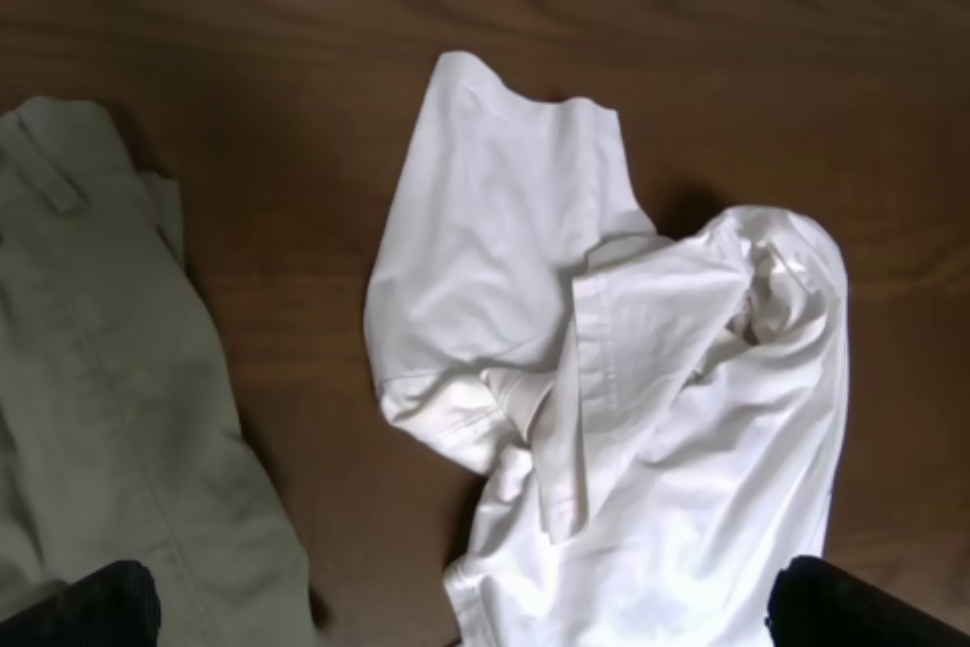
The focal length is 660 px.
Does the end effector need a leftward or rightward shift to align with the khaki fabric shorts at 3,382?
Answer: Left
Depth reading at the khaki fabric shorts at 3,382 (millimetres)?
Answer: ~233mm
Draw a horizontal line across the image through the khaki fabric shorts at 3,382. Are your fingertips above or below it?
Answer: Below
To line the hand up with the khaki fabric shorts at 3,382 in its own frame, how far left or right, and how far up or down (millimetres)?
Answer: Left: 167mm, down: 37mm
